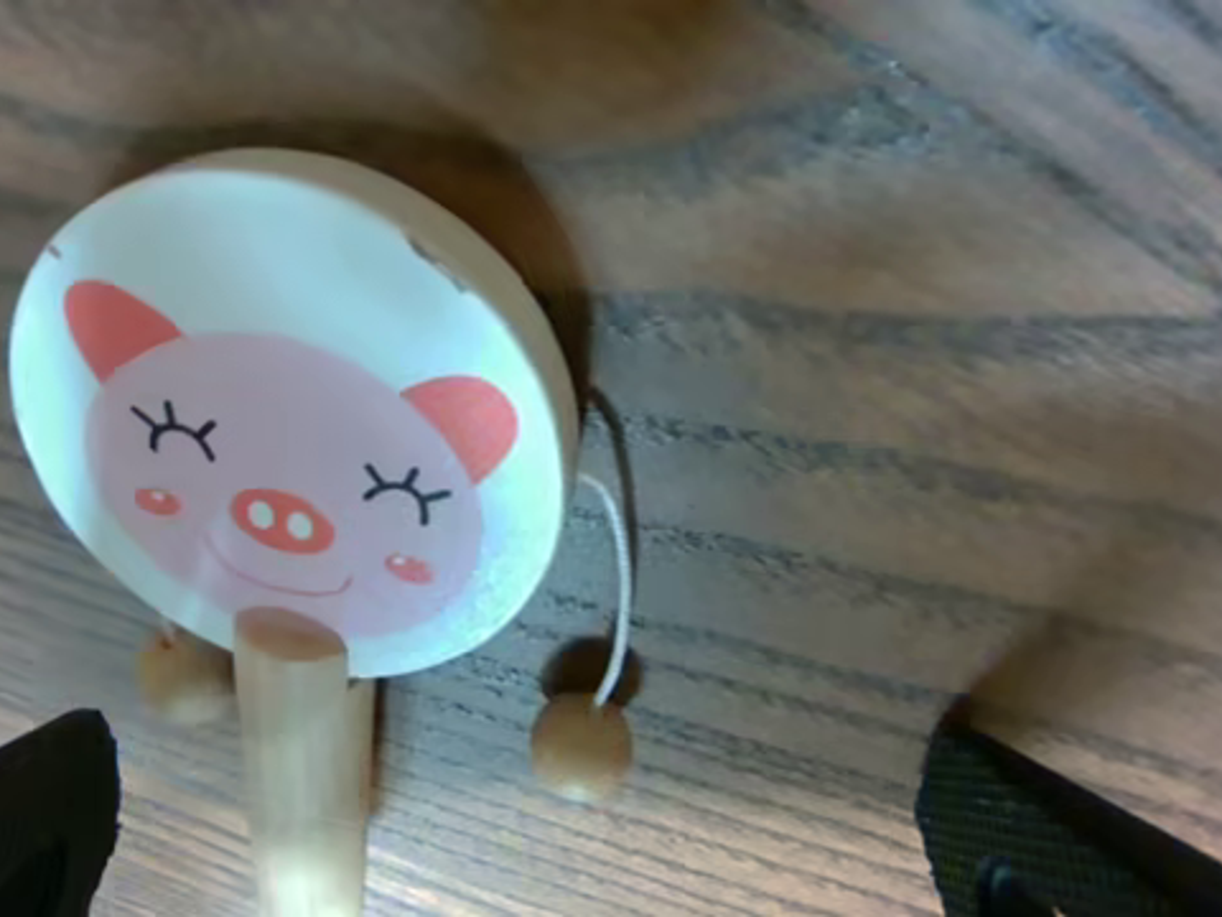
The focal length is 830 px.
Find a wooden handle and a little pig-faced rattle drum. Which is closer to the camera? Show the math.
Wooden handle: pixel (299, 778), depth: about 9.5 cm
Little pig-faced rattle drum: pixel (288, 408), depth: about 6.9 cm
Compare the depths: 6.9 < 9.5
Answer: little pig-faced rattle drum
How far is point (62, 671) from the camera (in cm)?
11.4
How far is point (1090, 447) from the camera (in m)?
0.07
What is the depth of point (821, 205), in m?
0.06
